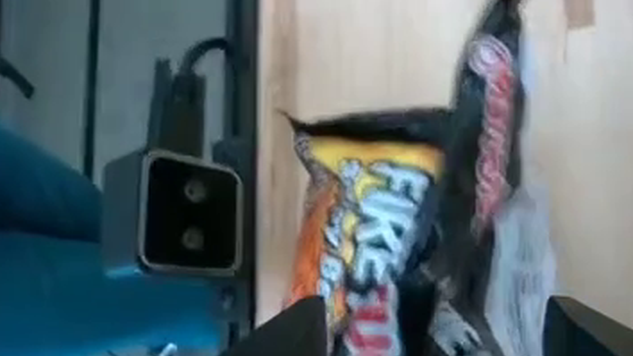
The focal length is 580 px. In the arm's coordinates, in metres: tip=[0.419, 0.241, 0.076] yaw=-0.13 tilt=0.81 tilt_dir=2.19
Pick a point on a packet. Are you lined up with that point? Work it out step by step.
Packet: pixel (413, 310)
Spot straight below the gripper: (462, 322)
Error right in the picture: about -0.008 m
Error up in the picture: about 0.003 m
Picture right, in the arm's axes = (cos(yaw), sin(yaw)) = (cos(-0.13), sin(-0.13)) = (0.992, -0.130)
Picture up, in the arm's axes = (-sin(yaw), cos(yaw)) = (0.130, 0.992)
Move = error right * picture right + error up * picture up = -0.008 * (0.992, -0.130) + 0.003 * (0.130, 0.992) = (-0.008, 0.004) m
Target = tip + move = (0.419, 0.241) + (-0.008, 0.004) = (0.411, 0.245) m
Length of the move = sqrt((-0.008)^2 + 0.004^2) = 0.009 m
Lined up (within 0.02 m)? 0.009 < 0.02, so yes
